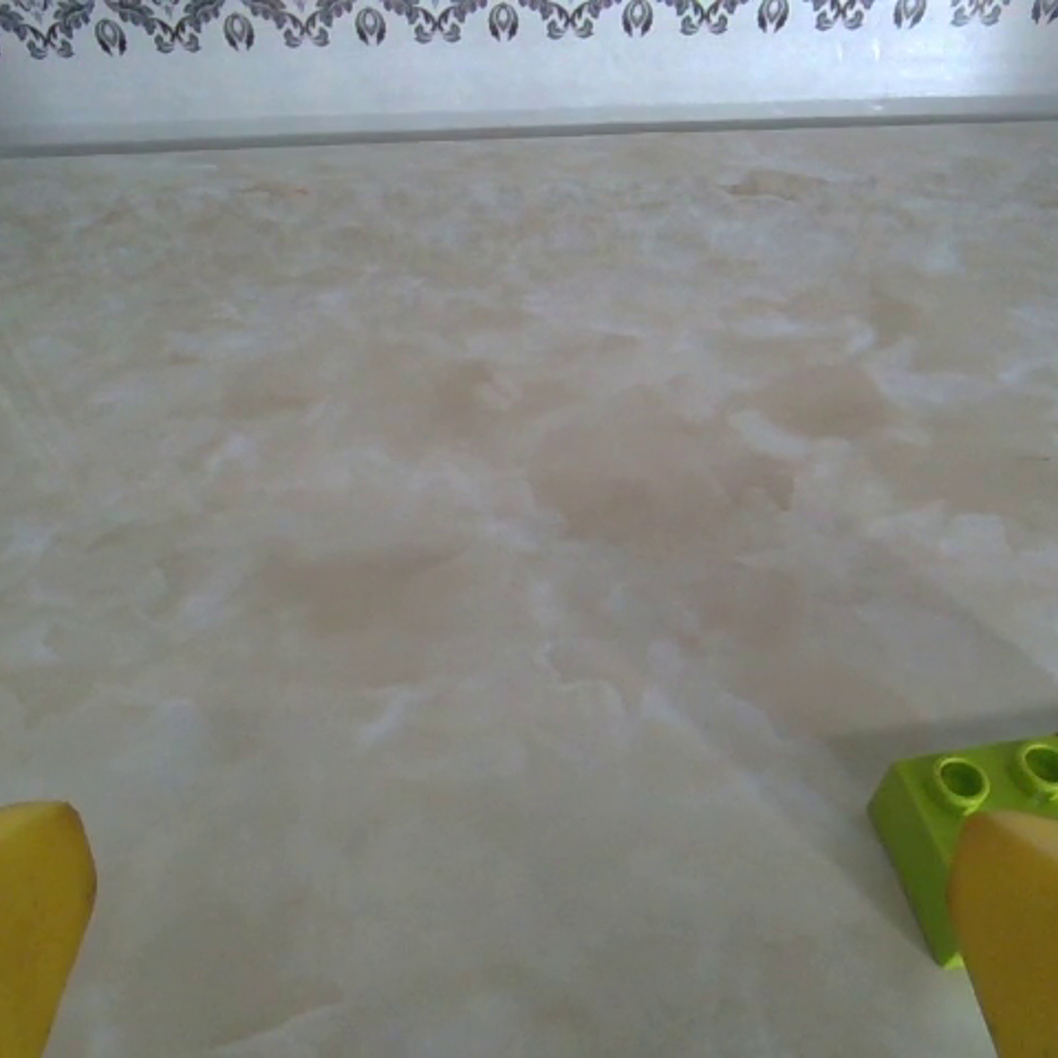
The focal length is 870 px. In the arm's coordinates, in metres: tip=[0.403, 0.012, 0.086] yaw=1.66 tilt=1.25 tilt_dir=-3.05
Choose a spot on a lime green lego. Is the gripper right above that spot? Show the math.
Lime green lego: pixel (1045, 794)
Going straight down, the gripper lands at: (519, 1050)
Error right in the image ≈ 0.091 m
Error up in the image ≈ 0.033 m
Image right, in the arm's axes = (cos(yaw), sin(yaw)) = (cos(1.66), sin(1.66)) = (-0.089, 0.996)
Image up, in the arm's axes = (-sin(yaw), cos(yaw)) = (-0.996, -0.089)
Move = error right × image right + error up × image up = 0.091 × (-0.089, 0.996) + 0.033 × (-0.996, -0.089) = (-0.041, 0.088) m
Target = tip + move = (0.403, 0.012) + (-0.041, 0.088) = (0.362, 0.100) m
Distance to move = √((-0.041)² + 0.088²) = 0.097 m
Lined up (within 0.02 m)? 0.097 ≥ 0.02, so no
